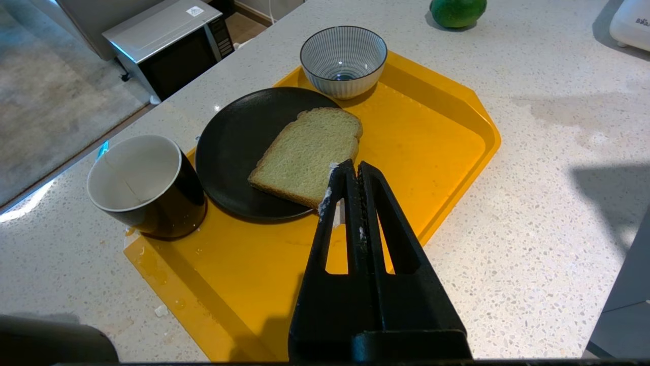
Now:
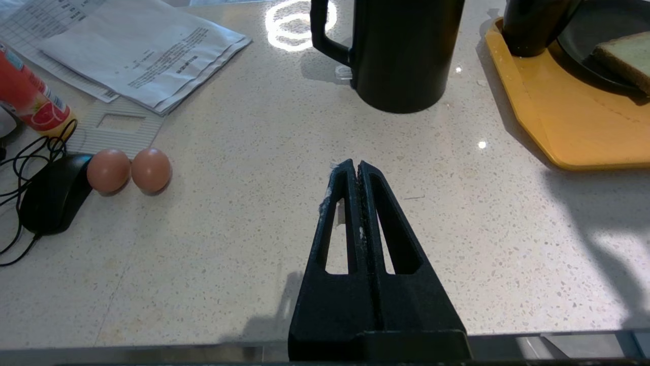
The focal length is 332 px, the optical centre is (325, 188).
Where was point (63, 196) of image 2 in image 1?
out of view
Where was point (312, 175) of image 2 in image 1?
[157, 315]
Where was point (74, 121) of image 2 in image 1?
out of view
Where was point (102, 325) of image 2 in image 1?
out of view
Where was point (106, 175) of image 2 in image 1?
out of view
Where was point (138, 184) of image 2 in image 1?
out of view
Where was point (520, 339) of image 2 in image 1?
out of view
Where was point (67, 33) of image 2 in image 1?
out of view
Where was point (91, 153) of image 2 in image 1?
out of view
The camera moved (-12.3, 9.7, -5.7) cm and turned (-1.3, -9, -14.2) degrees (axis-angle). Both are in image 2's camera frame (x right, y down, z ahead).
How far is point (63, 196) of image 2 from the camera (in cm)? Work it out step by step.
Same point in image 1: out of view, so can't triangulate
Depth: about 39.3 cm
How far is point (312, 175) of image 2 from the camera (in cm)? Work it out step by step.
Same point in image 1: (157, 315)
Lens distortion: small
Without the rotation = (157, 315) rotated by (1.3, 9, 14.2) degrees = (196, 263)
Disparity in x = 196 - 312 = -116 px
Pixels from centre = 196 - 325 = -129 px
Depth = (focal length * move right - pixels from centre * move ahead) / disparity = (332 * (-12.3) - (-129) * (-5.7)) / (-116) = (-4083.6 - 735.3) / (-116) = -4818.9 / (-116) = 41.5 cm
